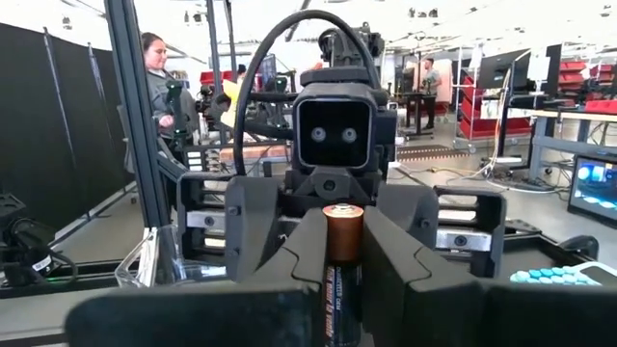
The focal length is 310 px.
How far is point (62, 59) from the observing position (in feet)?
8.635

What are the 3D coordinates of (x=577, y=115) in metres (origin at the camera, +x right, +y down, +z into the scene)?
(2.610, -0.565, 2.985)

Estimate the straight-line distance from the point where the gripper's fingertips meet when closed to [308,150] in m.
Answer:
0.080

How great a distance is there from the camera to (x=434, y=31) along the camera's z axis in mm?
4592

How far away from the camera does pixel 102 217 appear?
3139 millimetres

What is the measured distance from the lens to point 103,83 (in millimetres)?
3158

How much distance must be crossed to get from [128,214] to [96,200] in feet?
1.051

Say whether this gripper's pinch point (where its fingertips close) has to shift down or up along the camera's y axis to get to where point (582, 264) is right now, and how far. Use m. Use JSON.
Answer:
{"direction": "down", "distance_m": 0.133}

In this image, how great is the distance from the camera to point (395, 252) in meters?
0.071

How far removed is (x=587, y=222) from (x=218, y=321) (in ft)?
11.826

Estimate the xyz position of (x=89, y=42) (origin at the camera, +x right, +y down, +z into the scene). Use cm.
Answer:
(-211.9, -127.5, 301.8)

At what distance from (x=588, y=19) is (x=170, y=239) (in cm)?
542.4

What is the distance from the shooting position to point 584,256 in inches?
21.67

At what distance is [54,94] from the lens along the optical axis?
2543mm

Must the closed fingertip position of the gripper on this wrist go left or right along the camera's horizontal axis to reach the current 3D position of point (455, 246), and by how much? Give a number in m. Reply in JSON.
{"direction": "right", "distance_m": 0.067}

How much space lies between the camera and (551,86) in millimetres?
3405

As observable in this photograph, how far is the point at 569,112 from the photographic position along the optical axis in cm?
308.2

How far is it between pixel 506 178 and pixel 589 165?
93.6cm

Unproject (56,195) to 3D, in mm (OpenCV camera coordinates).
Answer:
(-2068, 176, 2559)

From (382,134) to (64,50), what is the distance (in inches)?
134.34

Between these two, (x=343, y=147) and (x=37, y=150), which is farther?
(x=37, y=150)

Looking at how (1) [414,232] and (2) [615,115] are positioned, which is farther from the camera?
(2) [615,115]

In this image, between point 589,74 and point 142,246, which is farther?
point 589,74

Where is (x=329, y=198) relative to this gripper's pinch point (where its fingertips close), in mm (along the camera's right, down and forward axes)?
(2, -5, 64)

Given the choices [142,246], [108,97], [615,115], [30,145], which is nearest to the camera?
[142,246]

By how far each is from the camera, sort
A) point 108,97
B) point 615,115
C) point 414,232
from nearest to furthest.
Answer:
point 414,232 < point 615,115 < point 108,97

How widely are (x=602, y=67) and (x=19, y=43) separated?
223.54 inches
